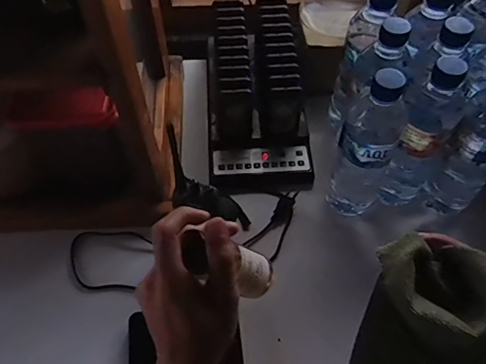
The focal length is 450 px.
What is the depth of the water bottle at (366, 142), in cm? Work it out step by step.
Endpoints: (395, 68), (340, 213)
Actual size ~ 18.5 cm
Size in the image = sqrt((395 - 340)**2 + (213 - 68)**2) = 155 px
Distance = focal length * actual size / size in the image = 450 * 18.5 / 155 = 53.7 cm
